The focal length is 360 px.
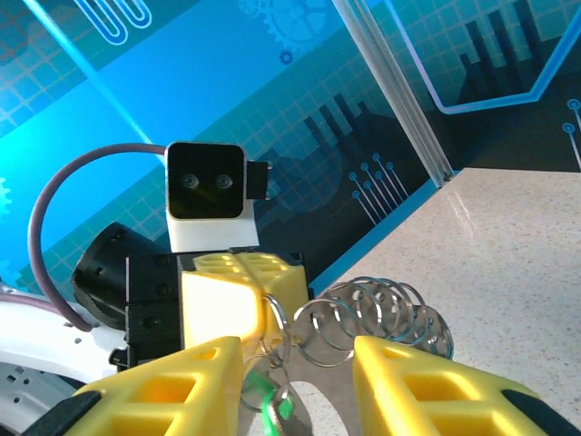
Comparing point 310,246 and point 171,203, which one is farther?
point 310,246

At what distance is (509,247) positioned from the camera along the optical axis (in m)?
0.547

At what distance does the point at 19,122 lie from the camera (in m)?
0.612

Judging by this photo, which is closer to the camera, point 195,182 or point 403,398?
point 403,398

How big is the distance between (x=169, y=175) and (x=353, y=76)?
701 millimetres

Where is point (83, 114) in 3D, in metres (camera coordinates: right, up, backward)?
(-0.378, 0.194, -0.640)

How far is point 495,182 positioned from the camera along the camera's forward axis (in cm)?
70.3

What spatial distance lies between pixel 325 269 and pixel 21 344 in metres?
0.629

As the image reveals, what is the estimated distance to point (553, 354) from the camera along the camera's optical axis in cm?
38.7

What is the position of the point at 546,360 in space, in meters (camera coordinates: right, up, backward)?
(0.279, -0.152, -0.386)

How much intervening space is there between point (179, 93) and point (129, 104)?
0.308 ft

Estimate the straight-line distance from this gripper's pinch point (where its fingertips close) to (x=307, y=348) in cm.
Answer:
3.1

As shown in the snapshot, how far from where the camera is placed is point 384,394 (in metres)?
0.065

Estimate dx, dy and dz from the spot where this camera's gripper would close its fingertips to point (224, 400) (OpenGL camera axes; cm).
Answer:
(-1.5, -0.3, 1.9)

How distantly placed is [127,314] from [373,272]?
588 millimetres

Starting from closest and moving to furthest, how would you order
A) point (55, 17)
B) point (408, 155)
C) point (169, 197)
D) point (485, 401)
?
1. point (485, 401)
2. point (169, 197)
3. point (55, 17)
4. point (408, 155)

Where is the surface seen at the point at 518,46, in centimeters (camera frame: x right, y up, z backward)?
(34.7, 26.7, -53.8)

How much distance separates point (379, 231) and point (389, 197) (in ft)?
0.305

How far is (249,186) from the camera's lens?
202mm

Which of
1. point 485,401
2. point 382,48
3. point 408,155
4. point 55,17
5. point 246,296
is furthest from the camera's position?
point 408,155

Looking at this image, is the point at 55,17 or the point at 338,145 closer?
the point at 55,17

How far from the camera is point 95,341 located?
11.52 inches

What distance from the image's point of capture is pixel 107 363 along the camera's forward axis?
11.13 inches

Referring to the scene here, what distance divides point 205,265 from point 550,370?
0.410 metres

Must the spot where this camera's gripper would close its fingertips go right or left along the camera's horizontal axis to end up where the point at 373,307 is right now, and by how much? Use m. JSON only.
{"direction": "right", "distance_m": 0.027}

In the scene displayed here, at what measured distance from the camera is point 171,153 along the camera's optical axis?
0.183 meters

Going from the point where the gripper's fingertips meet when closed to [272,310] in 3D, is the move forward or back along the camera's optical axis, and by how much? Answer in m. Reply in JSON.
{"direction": "forward", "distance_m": 0.023}
